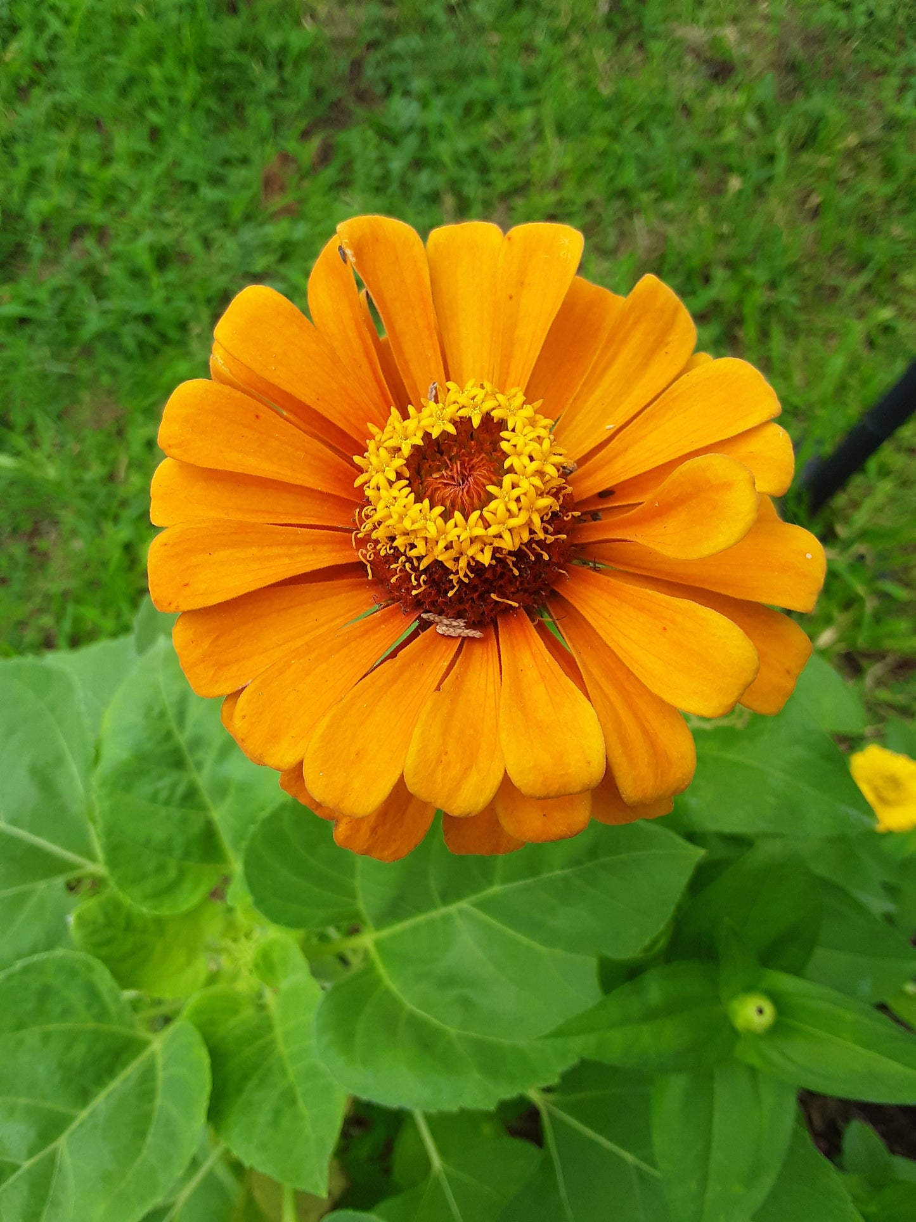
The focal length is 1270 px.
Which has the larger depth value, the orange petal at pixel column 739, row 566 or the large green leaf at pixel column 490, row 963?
large green leaf

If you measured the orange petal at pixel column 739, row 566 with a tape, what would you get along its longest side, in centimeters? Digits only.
3.4

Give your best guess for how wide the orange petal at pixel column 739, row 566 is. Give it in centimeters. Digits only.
1.5

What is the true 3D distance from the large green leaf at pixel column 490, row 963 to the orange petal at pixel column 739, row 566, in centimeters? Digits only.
8.1

